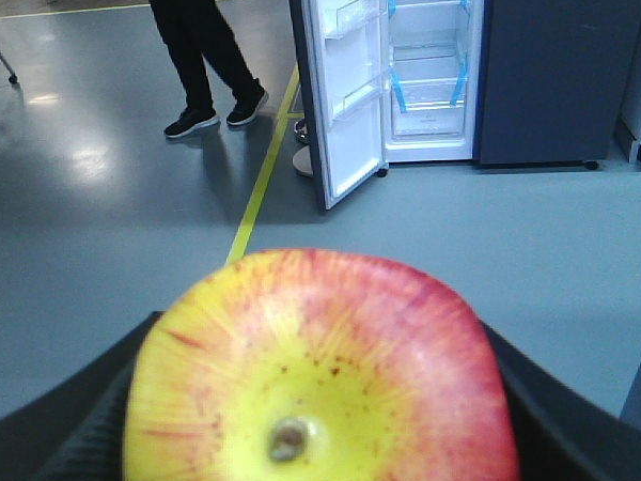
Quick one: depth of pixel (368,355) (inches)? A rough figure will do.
It's about 4 inches away.
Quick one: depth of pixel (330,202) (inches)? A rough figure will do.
76 inches from the camera.
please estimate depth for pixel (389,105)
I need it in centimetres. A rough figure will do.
Estimated at 202 centimetres.
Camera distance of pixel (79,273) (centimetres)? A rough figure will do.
Close to 192 centimetres.
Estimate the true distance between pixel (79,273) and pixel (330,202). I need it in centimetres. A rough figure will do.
Around 94 centimetres.
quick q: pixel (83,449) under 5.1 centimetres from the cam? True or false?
false
